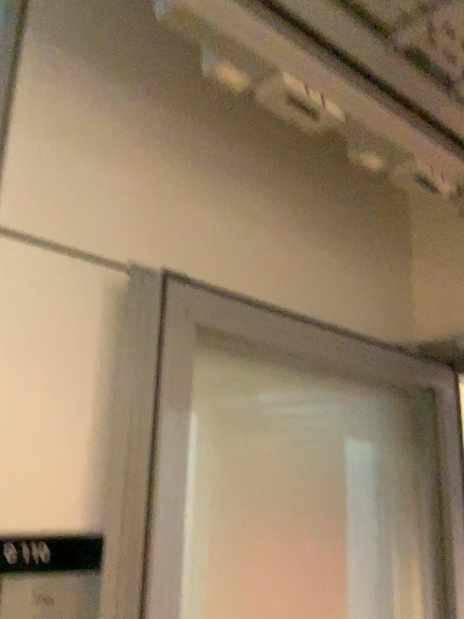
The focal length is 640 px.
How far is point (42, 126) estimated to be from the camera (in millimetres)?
1063

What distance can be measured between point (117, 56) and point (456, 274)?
1.00m

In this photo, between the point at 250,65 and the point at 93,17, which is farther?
the point at 93,17

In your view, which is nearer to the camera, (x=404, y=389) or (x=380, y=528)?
(x=380, y=528)

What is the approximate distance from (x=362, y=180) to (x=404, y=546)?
920 millimetres

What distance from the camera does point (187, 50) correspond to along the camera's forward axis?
1.32m

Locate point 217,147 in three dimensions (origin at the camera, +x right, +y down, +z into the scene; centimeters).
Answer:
(-3, -34, 135)

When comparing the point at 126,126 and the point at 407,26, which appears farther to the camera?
the point at 126,126

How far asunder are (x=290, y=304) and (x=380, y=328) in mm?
370

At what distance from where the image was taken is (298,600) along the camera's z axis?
129 cm

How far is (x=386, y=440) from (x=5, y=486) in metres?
0.97

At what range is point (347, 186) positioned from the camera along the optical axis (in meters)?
1.66

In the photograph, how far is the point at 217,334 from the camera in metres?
1.23

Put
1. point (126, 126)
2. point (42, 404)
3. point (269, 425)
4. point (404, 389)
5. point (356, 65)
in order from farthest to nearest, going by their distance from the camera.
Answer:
1. point (404, 389)
2. point (269, 425)
3. point (126, 126)
4. point (42, 404)
5. point (356, 65)

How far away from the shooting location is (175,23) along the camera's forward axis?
102cm

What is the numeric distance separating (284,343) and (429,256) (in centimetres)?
63

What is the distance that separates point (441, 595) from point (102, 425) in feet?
3.16

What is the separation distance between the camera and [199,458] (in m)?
1.16

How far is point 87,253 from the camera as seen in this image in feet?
3.52

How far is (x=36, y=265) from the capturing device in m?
1.02

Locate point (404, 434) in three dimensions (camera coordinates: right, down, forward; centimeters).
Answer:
(44, 32, 165)

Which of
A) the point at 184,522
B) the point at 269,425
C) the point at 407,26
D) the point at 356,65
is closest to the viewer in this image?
the point at 407,26

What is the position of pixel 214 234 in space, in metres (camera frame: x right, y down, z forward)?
(-0.04, -0.15, 1.30)
